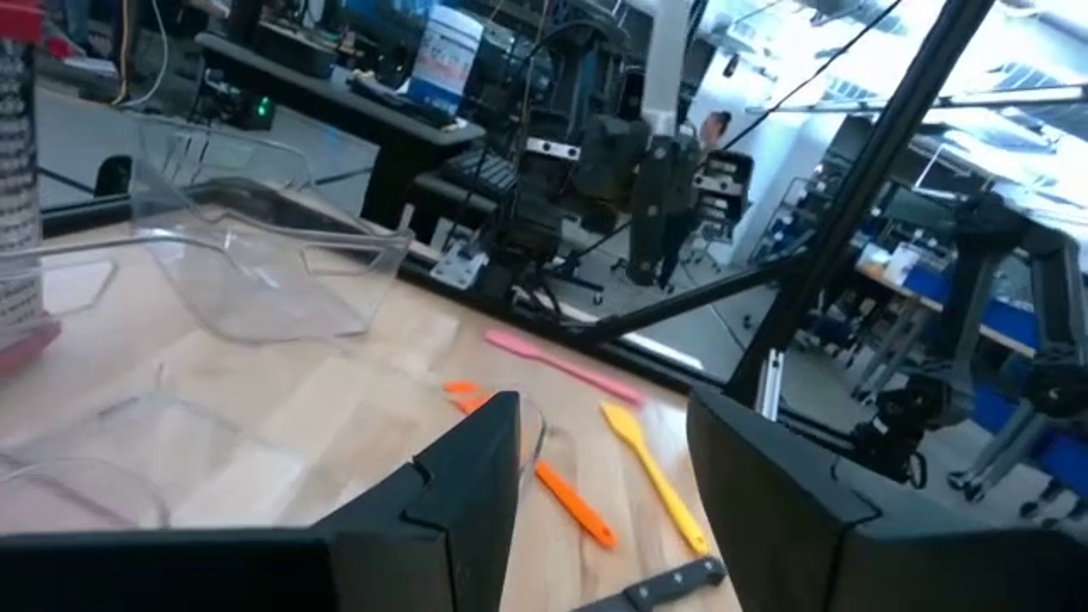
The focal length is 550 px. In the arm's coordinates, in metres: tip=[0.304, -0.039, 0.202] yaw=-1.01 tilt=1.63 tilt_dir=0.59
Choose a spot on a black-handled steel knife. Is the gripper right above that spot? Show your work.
Black-handled steel knife: at (677, 583)
Spot straight below the gripper: below the image
Error right in the image ≈ 0.164 m
Error up in the image ≈ 0.210 m
Image right, in the arm's axes = (cos(yaw), sin(yaw)) = (cos(-1.01), sin(-1.01)) = (0.532, -0.847)
Image up, in the arm's axes = (-sin(yaw), cos(yaw)) = (0.847, 0.532)
Move = error right · image right + error up · image up = 0.164 · (0.532, -0.847) + 0.210 · (0.847, 0.532) = (0.265, -0.027) m
New position = tip + move = (0.304, -0.039) + (0.265, -0.027) = (0.569, -0.066) m
Distance to move = √(0.265² + (-0.027)²) = 0.266 m
Lined up (within 0.02 m)? 0.266 ≥ 0.02, so no
